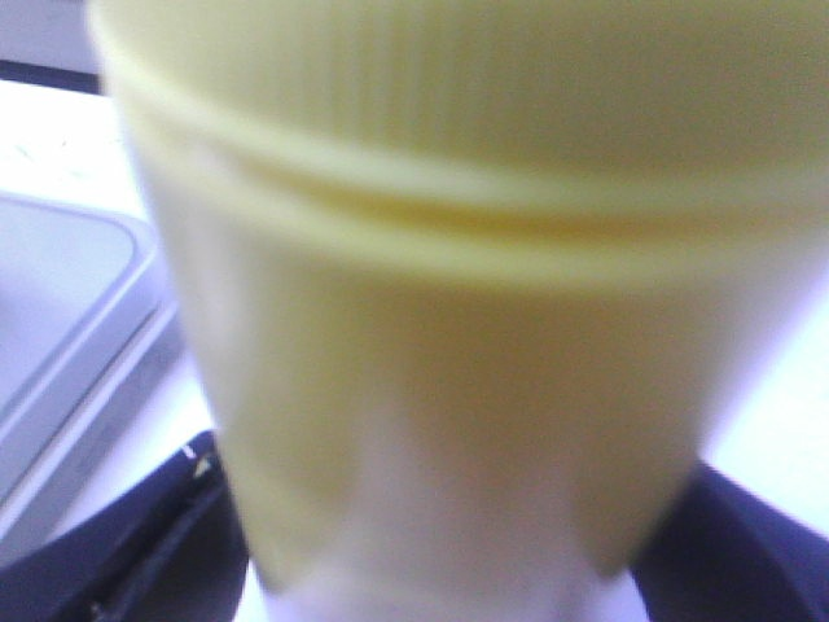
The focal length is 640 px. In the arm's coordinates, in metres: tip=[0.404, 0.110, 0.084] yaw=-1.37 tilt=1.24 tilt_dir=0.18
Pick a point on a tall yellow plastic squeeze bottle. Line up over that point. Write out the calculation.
Tall yellow plastic squeeze bottle: pixel (490, 245)
Going straight down, the gripper lands at: (426, 471)
Gap right in the picture: about 0.010 m
Gap up in the picture: about 0.017 m
Picture right, in the arm's axes = (cos(yaw), sin(yaw)) = (cos(-1.37), sin(-1.37)) = (0.199, -0.980)
Picture up, in the arm's axes = (-sin(yaw), cos(yaw)) = (0.980, 0.199)
Move = gap right * picture right + gap up * picture up = 0.010 * (0.199, -0.980) + 0.017 * (0.980, 0.199) = (0.019, -0.006) m
New position = tip + move = (0.404, 0.110) + (0.019, -0.006) = (0.423, 0.104) m
Length of the move = sqrt(0.019^2 + (-0.006)^2) = 0.01992 m
Already lined up (within 0.02 m)? 0.01992 < 0.02, so yes
